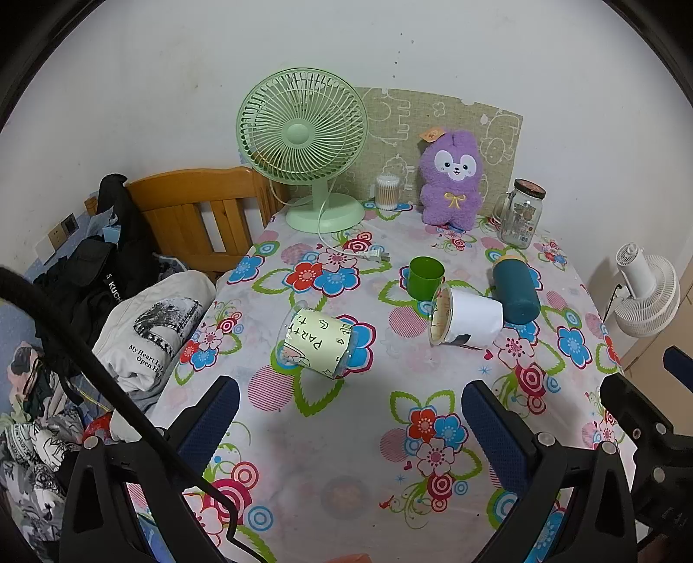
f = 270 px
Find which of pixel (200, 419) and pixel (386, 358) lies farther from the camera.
Pixel (386, 358)
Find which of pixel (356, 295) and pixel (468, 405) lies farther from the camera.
Pixel (356, 295)
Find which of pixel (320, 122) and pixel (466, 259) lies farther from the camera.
Pixel (466, 259)
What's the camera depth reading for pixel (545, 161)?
460mm
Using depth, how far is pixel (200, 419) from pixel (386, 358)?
269mm
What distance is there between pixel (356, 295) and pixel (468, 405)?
307mm
